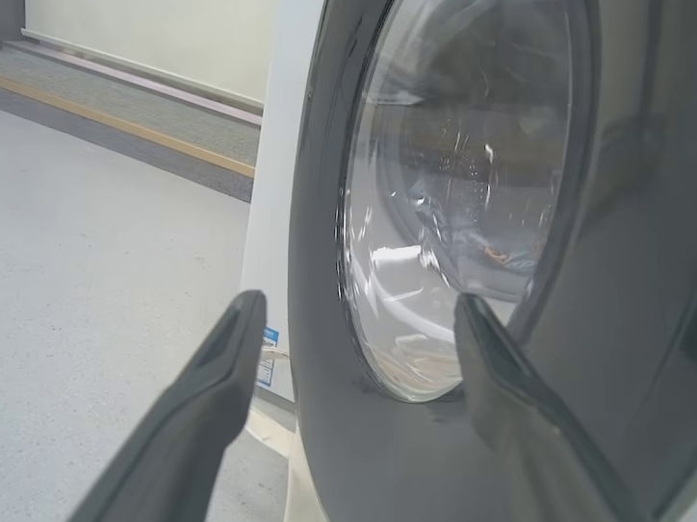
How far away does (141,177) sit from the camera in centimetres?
137.8

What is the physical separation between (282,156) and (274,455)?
1.323 feet

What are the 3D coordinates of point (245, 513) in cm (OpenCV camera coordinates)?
(-12.3, 30.7, 57.6)

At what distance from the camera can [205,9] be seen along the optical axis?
130.4 cm

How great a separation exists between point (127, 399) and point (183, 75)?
1.076 m

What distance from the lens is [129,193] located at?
1.268 m

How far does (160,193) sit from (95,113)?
339mm

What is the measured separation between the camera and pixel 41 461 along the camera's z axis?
59.0 centimetres

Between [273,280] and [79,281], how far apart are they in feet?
1.671

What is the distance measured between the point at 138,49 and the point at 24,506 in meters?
1.331

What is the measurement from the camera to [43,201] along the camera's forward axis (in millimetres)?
1150

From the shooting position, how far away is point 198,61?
1.393 metres

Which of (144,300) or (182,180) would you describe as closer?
(144,300)

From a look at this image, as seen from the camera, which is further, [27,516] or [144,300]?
[144,300]

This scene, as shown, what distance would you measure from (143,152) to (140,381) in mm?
921

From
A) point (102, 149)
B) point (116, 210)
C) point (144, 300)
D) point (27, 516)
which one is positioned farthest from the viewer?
point (102, 149)

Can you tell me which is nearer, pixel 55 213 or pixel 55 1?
pixel 55 213

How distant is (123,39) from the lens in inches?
57.29

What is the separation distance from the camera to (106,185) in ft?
4.229

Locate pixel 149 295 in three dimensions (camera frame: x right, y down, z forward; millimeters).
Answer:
(-379, 67, 922)

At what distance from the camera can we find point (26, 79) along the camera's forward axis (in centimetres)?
143.7

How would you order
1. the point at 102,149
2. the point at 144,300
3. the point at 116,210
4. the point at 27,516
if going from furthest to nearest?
the point at 102,149
the point at 116,210
the point at 144,300
the point at 27,516

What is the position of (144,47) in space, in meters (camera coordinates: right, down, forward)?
(-0.618, -0.651, 1.441)
